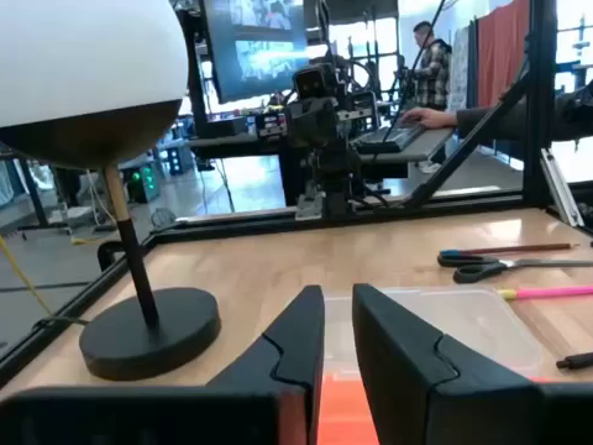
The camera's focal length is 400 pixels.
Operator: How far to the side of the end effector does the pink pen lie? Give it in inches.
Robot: 9.3 to the right
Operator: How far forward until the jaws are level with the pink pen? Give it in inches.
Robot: 12.2
